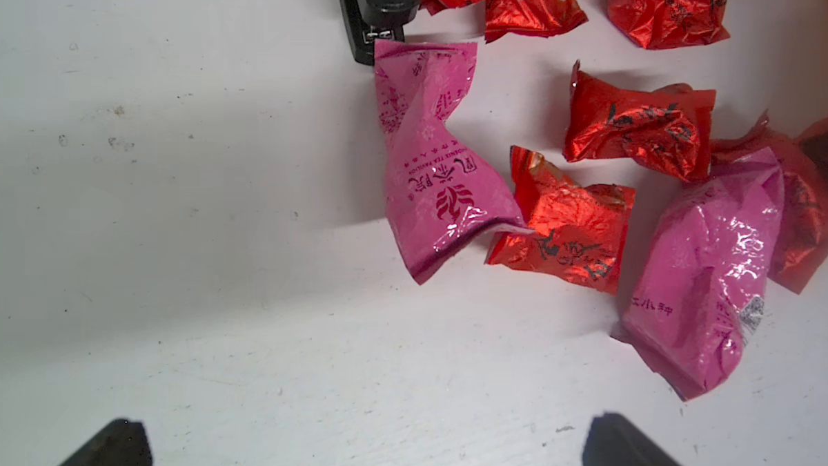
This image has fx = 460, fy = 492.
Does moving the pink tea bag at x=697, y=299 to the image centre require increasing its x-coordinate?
no
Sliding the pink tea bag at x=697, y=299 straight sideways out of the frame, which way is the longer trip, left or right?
left
